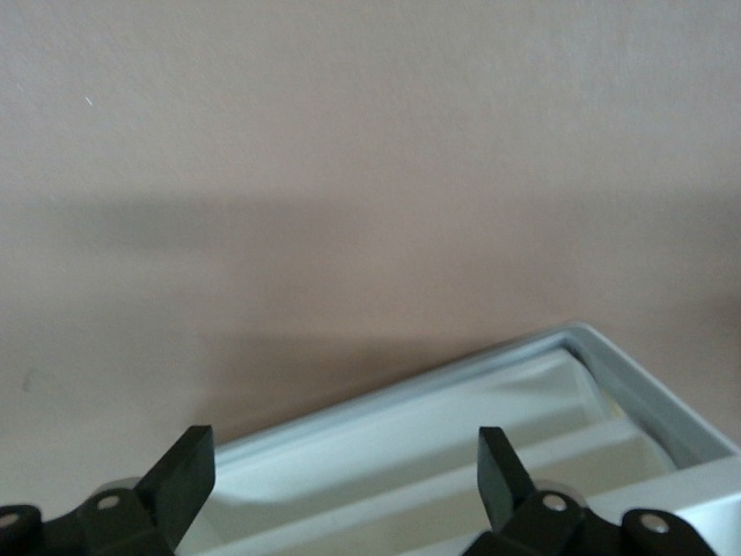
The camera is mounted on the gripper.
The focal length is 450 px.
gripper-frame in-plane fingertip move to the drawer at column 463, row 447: 6.5 cm right; 4.7 cm down
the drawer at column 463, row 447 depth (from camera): 27.3 cm
